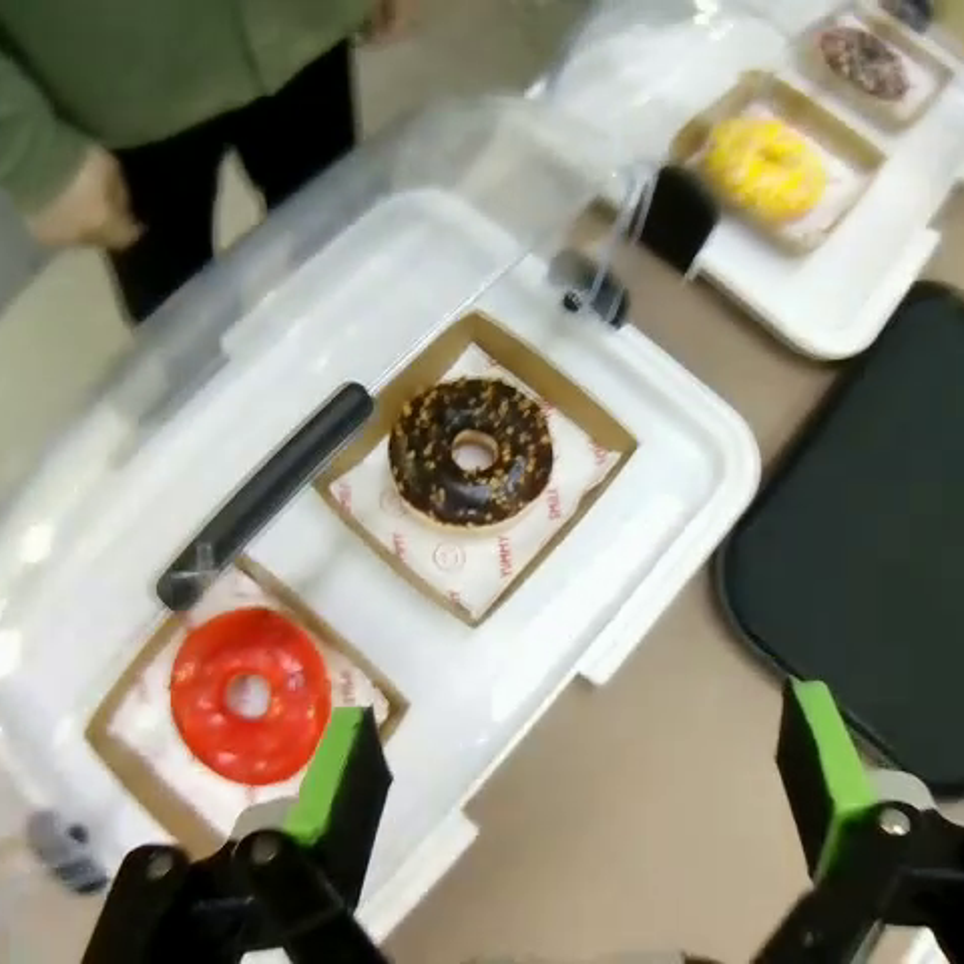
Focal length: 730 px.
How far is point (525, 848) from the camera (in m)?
0.373
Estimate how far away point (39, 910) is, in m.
0.322
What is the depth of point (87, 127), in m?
0.486
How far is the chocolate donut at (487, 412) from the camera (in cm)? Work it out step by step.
True span ≈ 9.0 cm
Opposite edges: (393, 470), (550, 438)
Span in pixels = √((550 - 393)² + (470 - 438)²) = 160 px
Depth = focal length × true span / span in pixels = 730 × 9.0 / 160 = 41.1 cm
